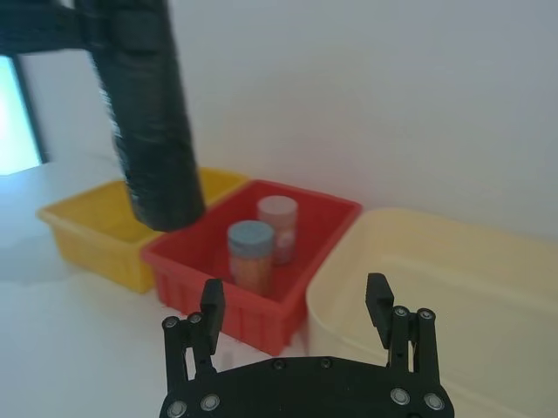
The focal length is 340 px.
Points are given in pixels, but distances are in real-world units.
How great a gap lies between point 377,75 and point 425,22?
0.08 meters

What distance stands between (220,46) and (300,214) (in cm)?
30.3

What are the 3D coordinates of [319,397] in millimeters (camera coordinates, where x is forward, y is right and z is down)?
(99, 11, 55)

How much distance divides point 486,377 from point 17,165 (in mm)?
972

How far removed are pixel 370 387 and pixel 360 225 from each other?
352 mm

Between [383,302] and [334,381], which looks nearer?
[334,381]

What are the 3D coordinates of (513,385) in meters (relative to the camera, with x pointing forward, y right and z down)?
(0.311, 0.214, 0.162)

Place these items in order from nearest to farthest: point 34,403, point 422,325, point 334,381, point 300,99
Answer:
1. point 334,381
2. point 422,325
3. point 34,403
4. point 300,99

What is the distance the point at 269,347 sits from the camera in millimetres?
330

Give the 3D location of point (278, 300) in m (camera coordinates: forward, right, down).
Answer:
(0.395, -0.002, 0.105)

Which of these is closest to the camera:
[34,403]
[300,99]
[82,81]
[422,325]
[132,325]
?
[422,325]

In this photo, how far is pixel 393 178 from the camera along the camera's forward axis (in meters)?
0.51

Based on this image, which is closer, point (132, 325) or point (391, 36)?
point (132, 325)

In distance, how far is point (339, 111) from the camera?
0.50 meters

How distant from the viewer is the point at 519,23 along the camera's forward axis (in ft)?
1.20

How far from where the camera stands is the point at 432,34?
408 mm

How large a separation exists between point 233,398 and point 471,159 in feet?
1.47

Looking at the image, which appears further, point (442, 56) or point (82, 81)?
point (82, 81)

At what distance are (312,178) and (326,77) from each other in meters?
0.16

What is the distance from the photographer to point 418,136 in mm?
464

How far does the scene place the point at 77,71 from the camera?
65.4 centimetres

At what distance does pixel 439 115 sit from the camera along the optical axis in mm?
440

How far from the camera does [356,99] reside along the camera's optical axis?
48.4cm
